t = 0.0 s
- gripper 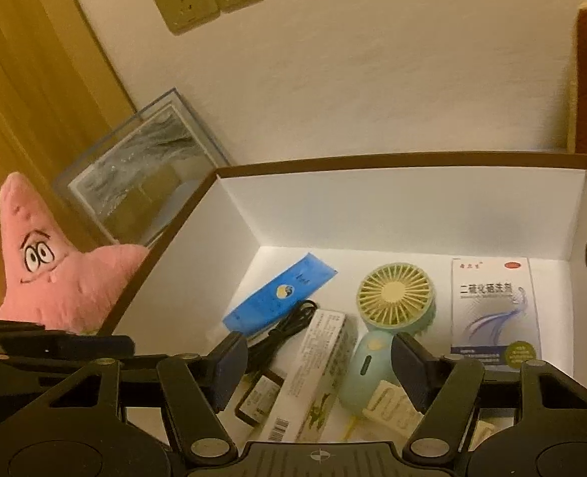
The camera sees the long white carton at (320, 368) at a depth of 10.2 inches.
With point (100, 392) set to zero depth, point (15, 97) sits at 11.3 inches.
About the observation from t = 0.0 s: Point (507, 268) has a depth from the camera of 9.9 inches.
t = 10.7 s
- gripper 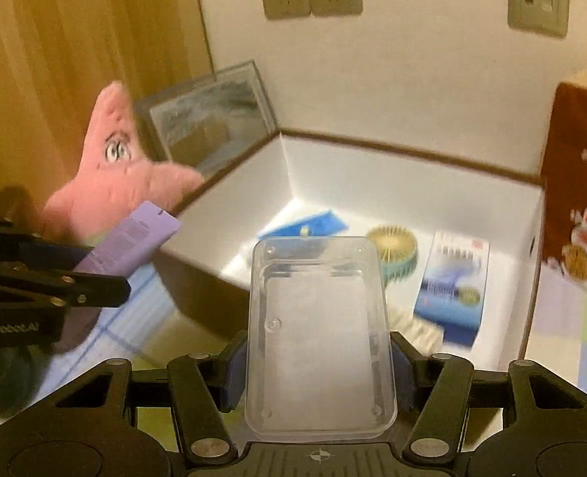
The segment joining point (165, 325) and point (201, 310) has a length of 3.1 inches.
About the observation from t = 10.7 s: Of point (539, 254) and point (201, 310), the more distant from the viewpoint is point (201, 310).
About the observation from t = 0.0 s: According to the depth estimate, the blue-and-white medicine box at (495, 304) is 9.3 inches from the camera.
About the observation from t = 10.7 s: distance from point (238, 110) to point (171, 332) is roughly 15.2 inches
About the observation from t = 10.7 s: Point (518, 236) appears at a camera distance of 14.7 inches.
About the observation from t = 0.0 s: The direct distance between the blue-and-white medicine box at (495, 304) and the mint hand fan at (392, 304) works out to 3.2 inches.
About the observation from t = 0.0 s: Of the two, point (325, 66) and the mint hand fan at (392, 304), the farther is point (325, 66).
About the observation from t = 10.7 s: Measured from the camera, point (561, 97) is 10.7 inches away.
